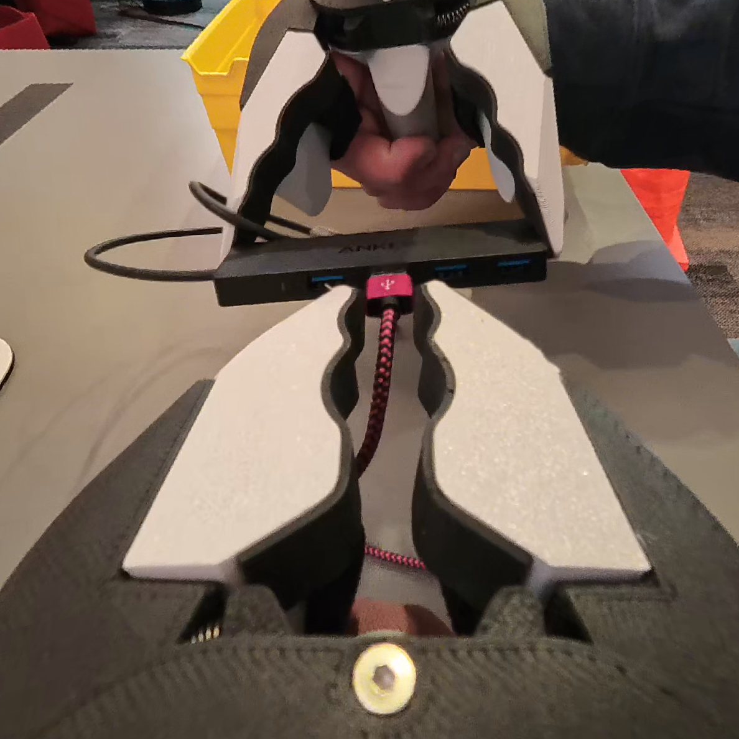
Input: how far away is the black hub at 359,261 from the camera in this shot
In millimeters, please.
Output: 156 mm
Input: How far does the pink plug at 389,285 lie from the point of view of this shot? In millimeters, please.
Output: 140 mm
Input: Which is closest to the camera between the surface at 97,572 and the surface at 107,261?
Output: the surface at 97,572
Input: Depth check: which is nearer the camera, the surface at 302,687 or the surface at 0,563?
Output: the surface at 302,687
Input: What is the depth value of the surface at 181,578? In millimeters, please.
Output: 65 mm
